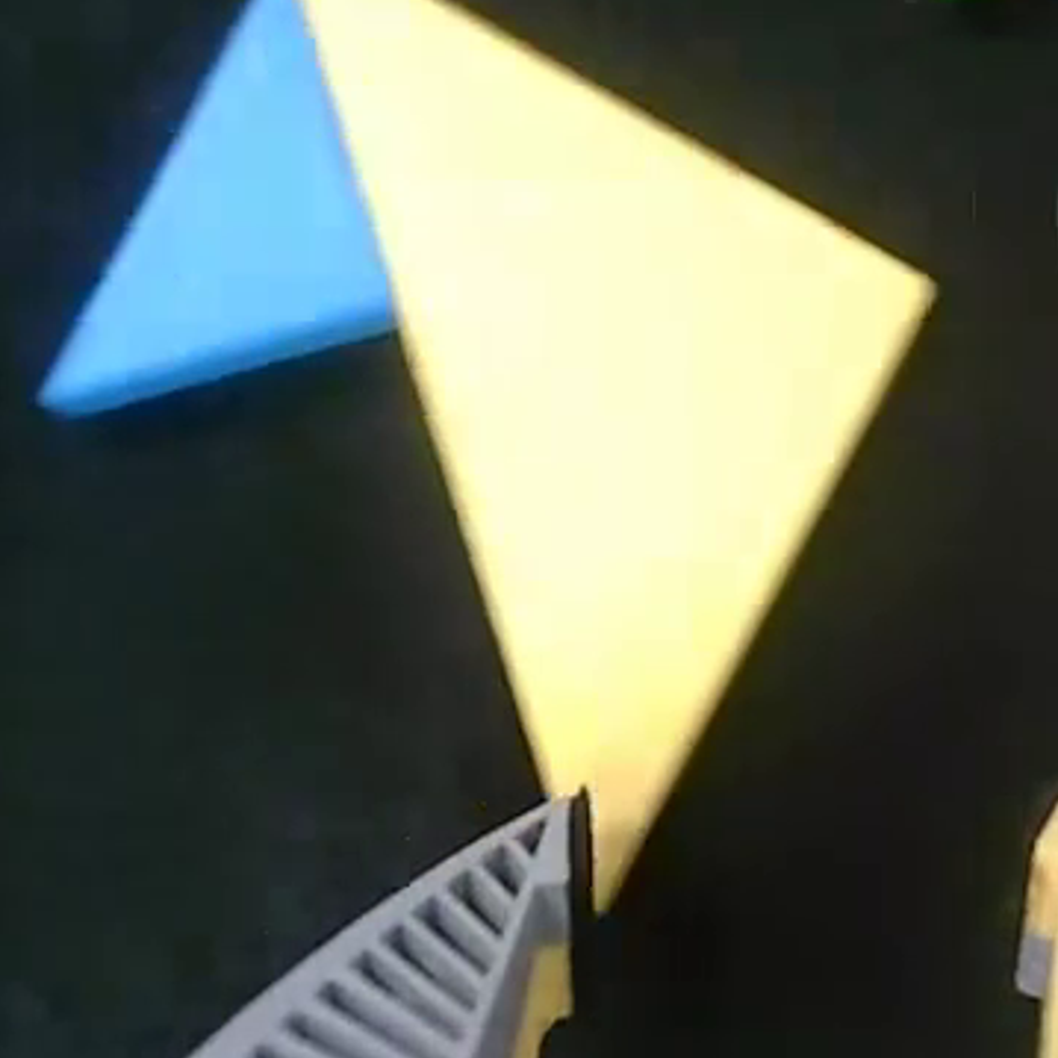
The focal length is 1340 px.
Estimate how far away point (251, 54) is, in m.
0.128
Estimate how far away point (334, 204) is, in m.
0.128
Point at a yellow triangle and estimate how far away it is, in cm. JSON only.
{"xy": [655, 349], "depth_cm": 13.1}
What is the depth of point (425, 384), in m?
0.130
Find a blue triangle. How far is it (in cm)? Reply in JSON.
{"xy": [243, 266], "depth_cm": 12.7}
